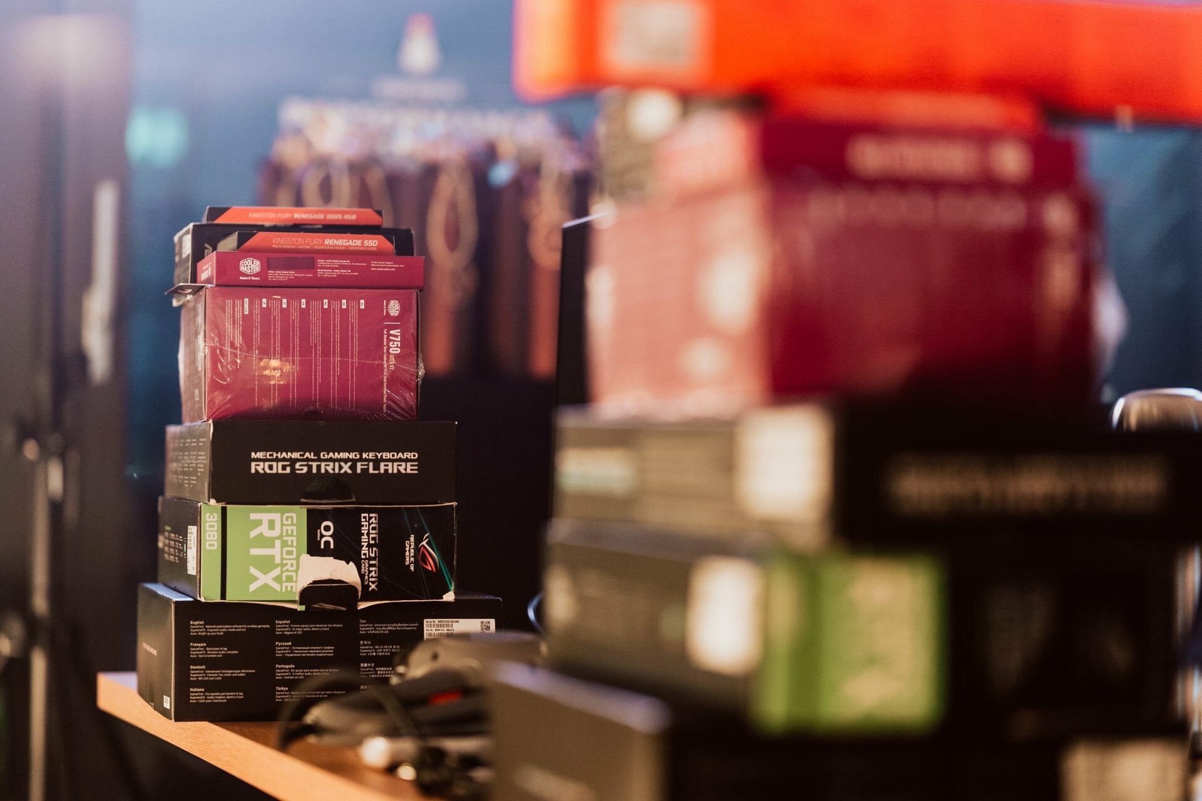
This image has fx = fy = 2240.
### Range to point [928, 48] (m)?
1.120 m.

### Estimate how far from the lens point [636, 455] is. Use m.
1.108 m.

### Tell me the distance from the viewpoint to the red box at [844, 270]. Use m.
1.046 m.

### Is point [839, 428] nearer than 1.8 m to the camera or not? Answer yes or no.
Yes.

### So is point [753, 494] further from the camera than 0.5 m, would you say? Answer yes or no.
Yes.

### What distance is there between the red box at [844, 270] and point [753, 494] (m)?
0.113 m.

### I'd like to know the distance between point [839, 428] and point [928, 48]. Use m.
0.228 m.

